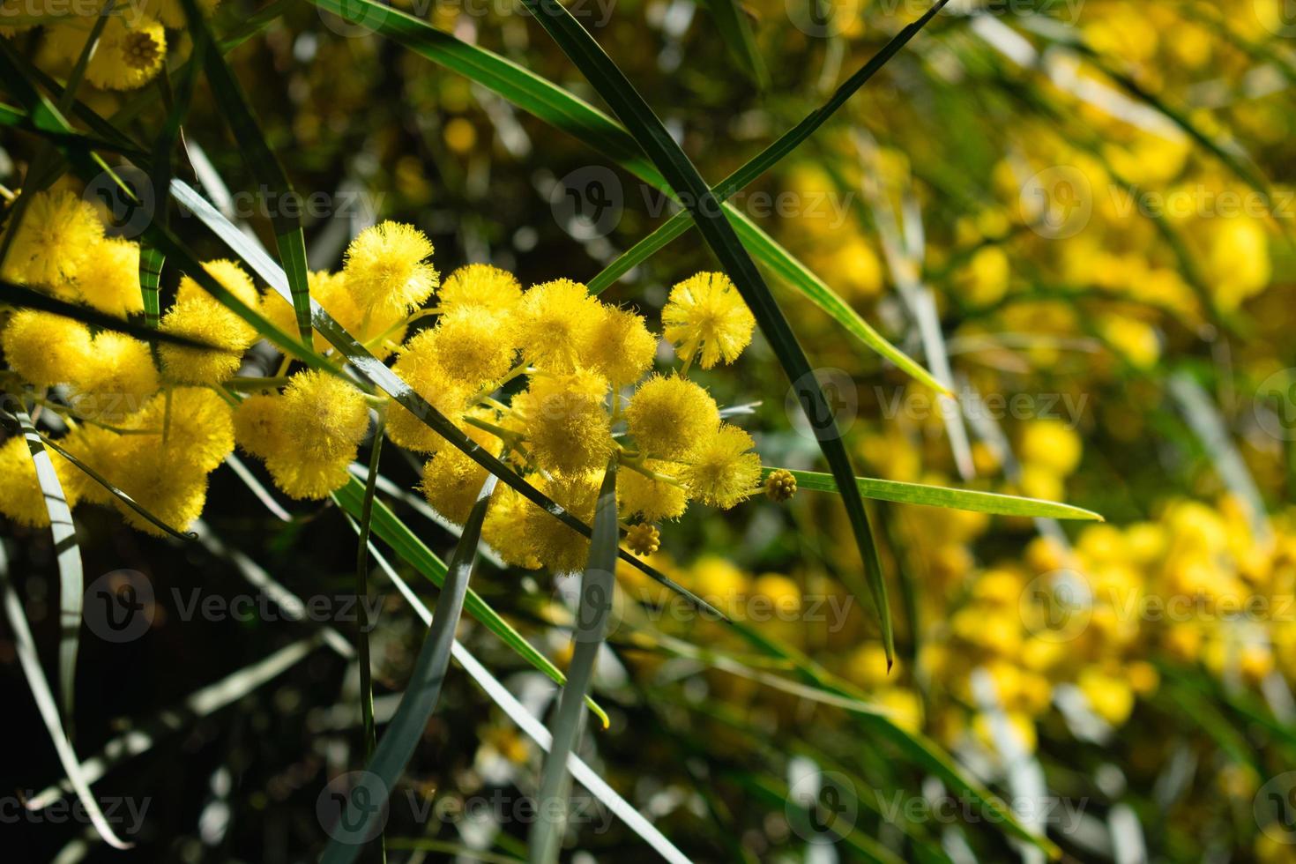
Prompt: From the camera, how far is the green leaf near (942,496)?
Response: 17.9 centimeters

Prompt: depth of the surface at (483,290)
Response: 18.1 centimeters

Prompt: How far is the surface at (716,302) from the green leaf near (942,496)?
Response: 4.1 centimeters

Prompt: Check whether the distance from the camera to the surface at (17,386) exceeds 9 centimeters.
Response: yes

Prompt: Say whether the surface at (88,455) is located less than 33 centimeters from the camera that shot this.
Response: yes

